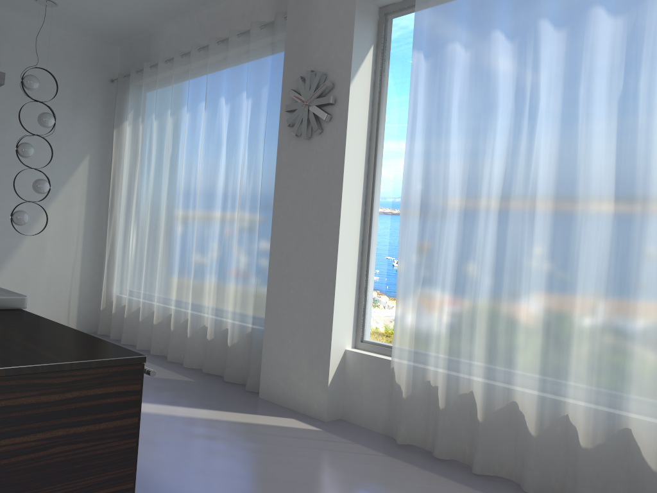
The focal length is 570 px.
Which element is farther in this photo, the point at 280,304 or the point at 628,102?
the point at 280,304

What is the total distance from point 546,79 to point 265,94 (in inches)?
98.8

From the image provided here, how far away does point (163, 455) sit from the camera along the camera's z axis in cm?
315

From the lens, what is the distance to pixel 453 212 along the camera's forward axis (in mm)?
3439

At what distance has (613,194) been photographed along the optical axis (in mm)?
2759

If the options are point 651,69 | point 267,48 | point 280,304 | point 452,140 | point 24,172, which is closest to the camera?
point 651,69

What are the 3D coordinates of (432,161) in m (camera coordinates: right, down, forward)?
(0.65, -0.53, 3.55)

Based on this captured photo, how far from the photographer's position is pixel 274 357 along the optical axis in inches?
173

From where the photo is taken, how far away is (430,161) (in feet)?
11.7

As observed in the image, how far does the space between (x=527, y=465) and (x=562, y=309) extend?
0.84 meters

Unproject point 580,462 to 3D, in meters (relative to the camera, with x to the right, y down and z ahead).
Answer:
(1.24, 1.06, 2.80)

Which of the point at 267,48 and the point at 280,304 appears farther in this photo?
the point at 267,48

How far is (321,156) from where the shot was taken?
416cm

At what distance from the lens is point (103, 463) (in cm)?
156

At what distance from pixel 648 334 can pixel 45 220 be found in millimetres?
6113

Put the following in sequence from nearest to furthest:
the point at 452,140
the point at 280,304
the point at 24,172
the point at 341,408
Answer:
the point at 452,140 < the point at 341,408 < the point at 280,304 < the point at 24,172

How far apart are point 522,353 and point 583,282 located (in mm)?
504

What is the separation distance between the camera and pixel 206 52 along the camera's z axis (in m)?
5.55

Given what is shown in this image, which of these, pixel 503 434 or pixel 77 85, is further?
pixel 77 85

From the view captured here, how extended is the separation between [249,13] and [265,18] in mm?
275

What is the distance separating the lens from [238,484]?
2.84 meters

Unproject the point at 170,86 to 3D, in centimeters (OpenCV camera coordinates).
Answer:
(-167, -168, 599)

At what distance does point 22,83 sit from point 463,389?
16.7 feet
